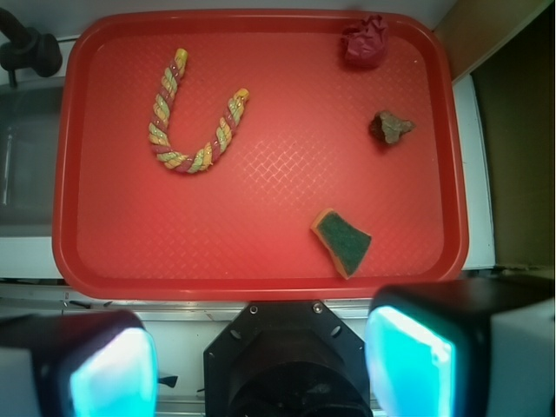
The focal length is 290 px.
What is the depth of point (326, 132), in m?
0.305
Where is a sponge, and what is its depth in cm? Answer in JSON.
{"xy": [341, 241], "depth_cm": 26.5}
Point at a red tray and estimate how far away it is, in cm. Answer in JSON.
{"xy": [261, 287], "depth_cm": 28.0}
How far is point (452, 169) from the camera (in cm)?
29.4
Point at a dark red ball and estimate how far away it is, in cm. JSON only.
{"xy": [366, 41], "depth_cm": 27.9}
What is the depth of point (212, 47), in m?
0.312
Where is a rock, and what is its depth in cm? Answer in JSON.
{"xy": [391, 127], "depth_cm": 27.8}
